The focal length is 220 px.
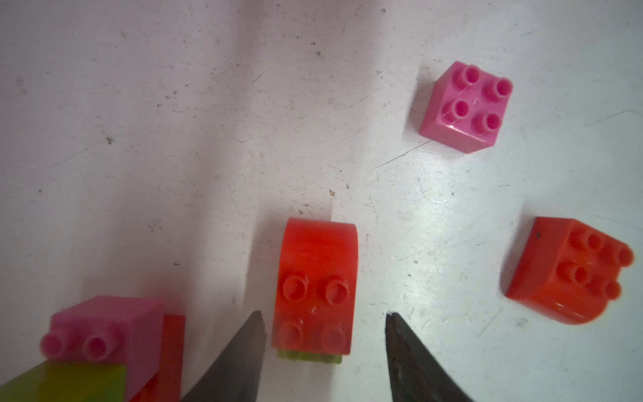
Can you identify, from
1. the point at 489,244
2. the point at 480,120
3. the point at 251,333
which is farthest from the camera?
the point at 489,244

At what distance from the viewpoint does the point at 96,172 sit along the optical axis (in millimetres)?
125

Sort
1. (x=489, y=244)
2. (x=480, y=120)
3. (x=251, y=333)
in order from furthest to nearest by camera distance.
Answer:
(x=489, y=244) > (x=480, y=120) > (x=251, y=333)

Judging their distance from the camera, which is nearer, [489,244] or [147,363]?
[147,363]

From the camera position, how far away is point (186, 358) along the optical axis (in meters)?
0.12

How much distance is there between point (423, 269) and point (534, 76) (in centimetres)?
12.3

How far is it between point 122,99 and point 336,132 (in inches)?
4.76

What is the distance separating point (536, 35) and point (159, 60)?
21.7 centimetres

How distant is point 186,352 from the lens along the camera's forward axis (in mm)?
124

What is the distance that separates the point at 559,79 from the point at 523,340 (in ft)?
0.47

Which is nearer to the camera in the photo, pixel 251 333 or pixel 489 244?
pixel 251 333

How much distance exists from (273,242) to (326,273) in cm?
4.6

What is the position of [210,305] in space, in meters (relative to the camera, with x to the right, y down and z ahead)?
(-0.062, 0.056, 0.125)

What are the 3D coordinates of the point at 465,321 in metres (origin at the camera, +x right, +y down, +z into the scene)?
(0.081, 0.065, 0.127)

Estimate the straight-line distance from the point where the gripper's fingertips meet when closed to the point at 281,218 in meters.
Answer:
0.06

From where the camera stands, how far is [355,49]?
129 mm

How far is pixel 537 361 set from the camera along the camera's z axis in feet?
0.42

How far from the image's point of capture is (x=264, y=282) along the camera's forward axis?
0.12m

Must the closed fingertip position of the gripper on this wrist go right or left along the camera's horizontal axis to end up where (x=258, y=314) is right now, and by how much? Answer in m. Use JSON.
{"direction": "left", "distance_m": 0.026}

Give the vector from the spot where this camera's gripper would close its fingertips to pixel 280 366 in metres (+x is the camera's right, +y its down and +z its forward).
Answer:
(-0.023, 0.037, 0.029)

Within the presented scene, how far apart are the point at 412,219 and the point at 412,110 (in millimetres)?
59

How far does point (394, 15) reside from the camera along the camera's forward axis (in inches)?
5.10

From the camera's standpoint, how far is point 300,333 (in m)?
0.09

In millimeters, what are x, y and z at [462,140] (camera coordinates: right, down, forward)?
(73, -28, 117)

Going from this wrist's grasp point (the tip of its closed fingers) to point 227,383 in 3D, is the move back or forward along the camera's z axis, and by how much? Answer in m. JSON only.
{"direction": "back", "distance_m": 0.034}

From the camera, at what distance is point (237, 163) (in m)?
0.13
